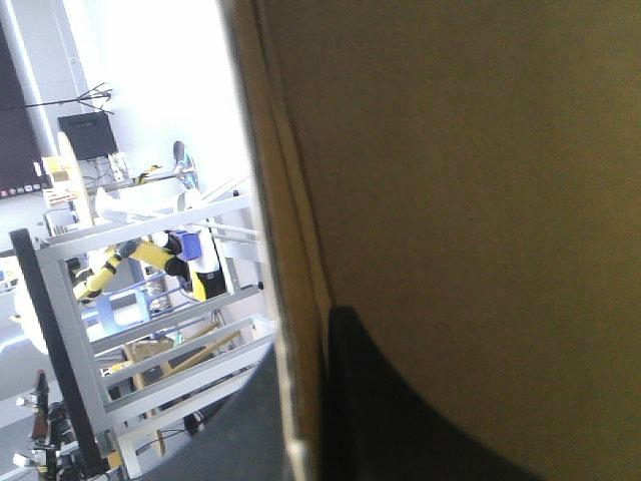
From the lens, the surface at 178,132 is about 3.37 metres away.
Depth-wise, of the surface at 128,253 and the surface at 222,383, the nearer is the surface at 222,383.
The estimated distance from the surface at 222,383 to the surface at 98,166 is 3.63 metres.
In the real scene, the surface at 178,132 and the surface at 172,302 are separated by 1.48 metres, point to point.
The distance from the camera to the surface at 98,166 is 4.88 metres.
From the camera, the surface at 172,302 is more distant than the surface at 161,98 by 0.61 metres.
From the look of it, the surface at 17,58 is 4.95 metres from the camera.
A straight line from the surface at 17,58 to the surface at 161,98 would be 2.50 metres long.
